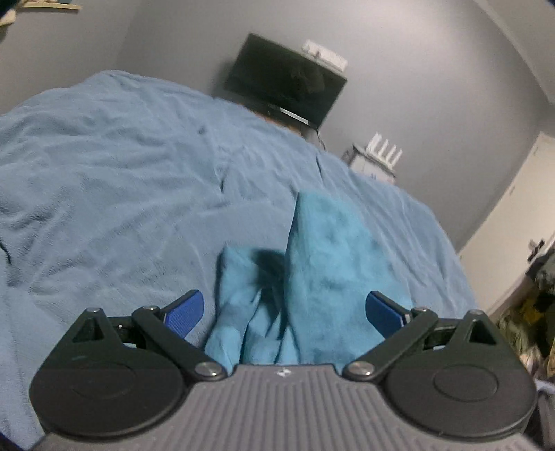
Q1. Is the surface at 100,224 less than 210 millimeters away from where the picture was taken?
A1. No.

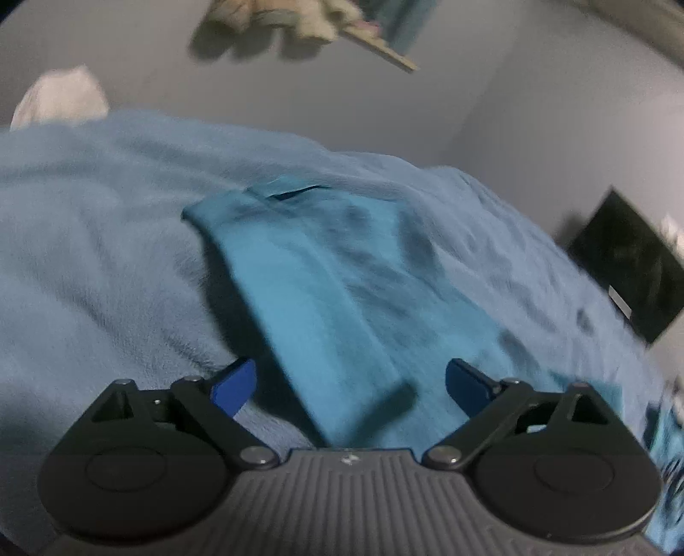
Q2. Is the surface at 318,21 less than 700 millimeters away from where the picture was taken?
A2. No.

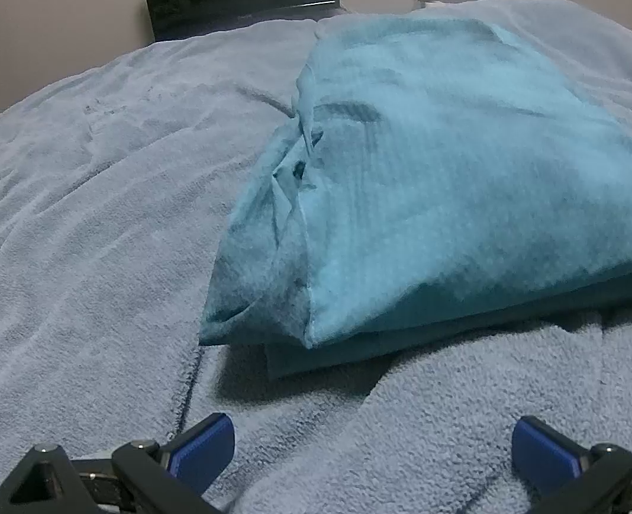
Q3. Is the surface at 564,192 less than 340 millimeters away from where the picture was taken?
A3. Yes.

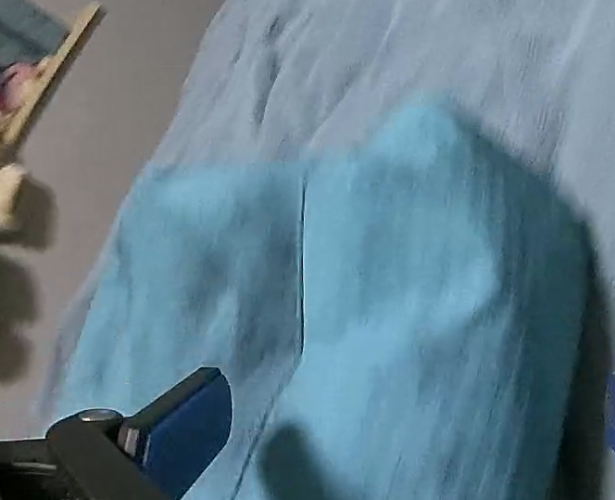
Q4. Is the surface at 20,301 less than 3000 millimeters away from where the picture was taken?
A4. Yes.

